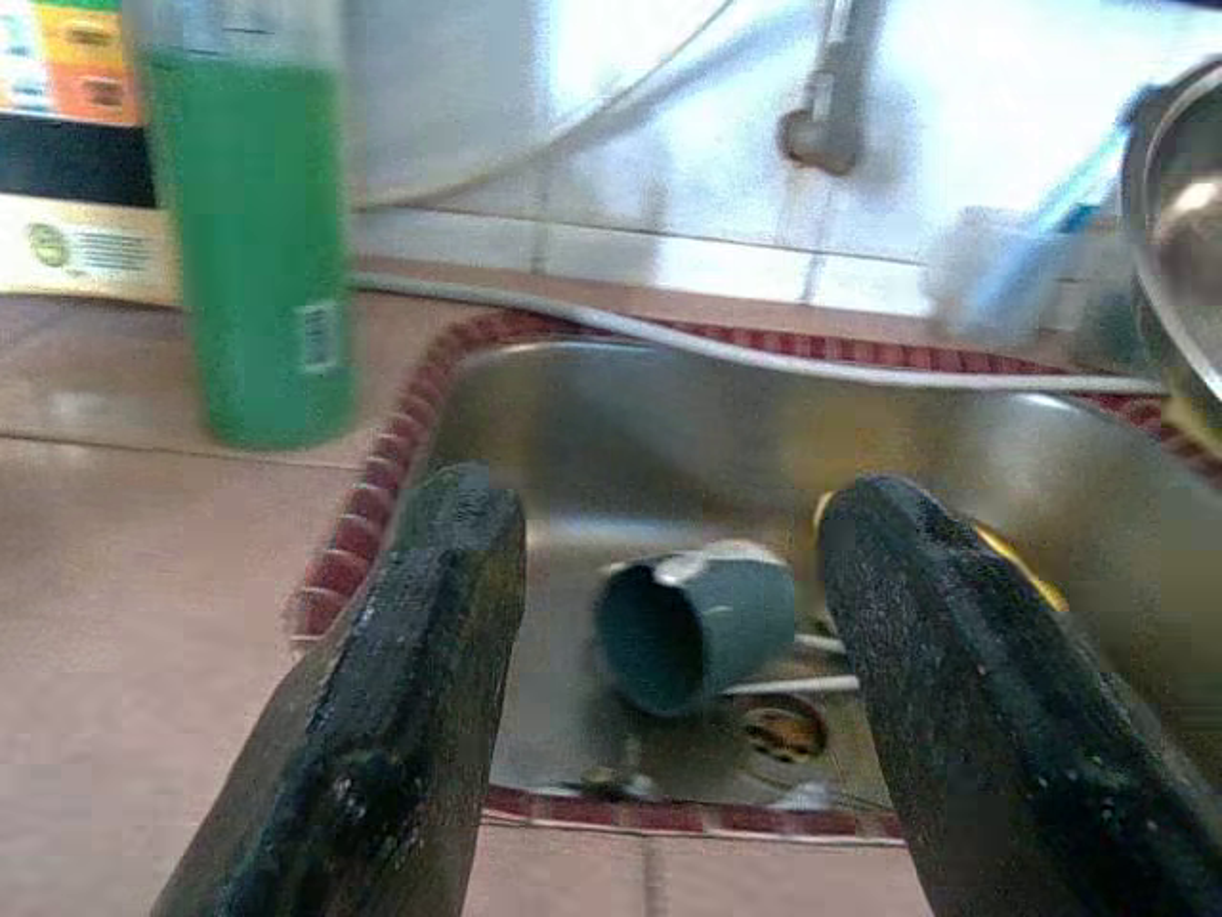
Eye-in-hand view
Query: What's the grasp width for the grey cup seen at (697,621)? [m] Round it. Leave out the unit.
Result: 0.08
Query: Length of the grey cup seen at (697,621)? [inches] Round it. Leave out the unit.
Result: 4
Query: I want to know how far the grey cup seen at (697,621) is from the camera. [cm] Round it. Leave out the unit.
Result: 39
